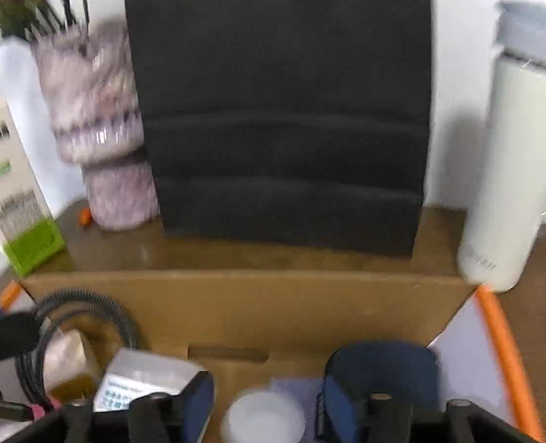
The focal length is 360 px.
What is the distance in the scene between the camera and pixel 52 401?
18.6cm

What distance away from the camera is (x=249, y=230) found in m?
0.35

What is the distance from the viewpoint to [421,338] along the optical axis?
0.21m

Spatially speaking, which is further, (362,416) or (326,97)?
(326,97)

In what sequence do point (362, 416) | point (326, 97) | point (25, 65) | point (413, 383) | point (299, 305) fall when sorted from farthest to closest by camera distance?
point (25, 65) > point (326, 97) > point (299, 305) > point (413, 383) > point (362, 416)

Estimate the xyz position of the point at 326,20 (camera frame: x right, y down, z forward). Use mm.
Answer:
(38, -148, 234)

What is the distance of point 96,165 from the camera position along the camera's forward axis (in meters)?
0.36

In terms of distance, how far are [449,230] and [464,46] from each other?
19.4 cm

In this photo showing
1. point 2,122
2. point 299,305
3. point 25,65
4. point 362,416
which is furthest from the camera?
point 25,65

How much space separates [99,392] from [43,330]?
89 mm

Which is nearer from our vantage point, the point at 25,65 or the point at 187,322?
the point at 187,322

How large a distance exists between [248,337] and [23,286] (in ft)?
0.59

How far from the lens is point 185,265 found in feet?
1.09

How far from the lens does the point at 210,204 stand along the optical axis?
0.35 metres

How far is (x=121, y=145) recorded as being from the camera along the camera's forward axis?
342mm

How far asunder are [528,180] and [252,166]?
222 millimetres

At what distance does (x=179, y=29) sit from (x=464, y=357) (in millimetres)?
309

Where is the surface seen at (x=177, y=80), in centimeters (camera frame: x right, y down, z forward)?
(-8.0, -12.4, 29.1)

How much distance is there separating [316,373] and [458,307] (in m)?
0.10

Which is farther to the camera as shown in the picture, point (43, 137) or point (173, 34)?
point (43, 137)

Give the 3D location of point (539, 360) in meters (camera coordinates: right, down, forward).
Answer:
(0.199, 0.090, 0.201)

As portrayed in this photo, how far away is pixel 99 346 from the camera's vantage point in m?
0.25

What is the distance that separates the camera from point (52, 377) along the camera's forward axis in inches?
7.55
